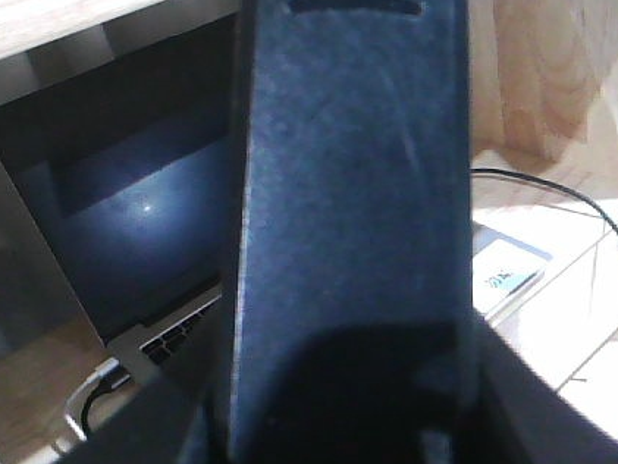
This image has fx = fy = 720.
Along the viewing direction, how far away is the point at (486, 332)? (Unit: inches) No need to be exact.
around 4 inches
From where the camera sits, does the point at (248, 325) lie nearer than the point at (53, 146)? Return a boolean.
true
Check: the point at (257, 250) nearer than 7.3 inches to camera? Return a boolean.
true
Guess how far the point at (281, 303) is from the lens. (Unit: inches) No need to be exact.
around 3 inches
Could you check if the point at (215, 323) is closer to the camera than 8 inches? Return a boolean.
true
What's the z-distance of the point at (355, 197) from the camera? (Unit: inches) No need to be exact.
around 4 inches
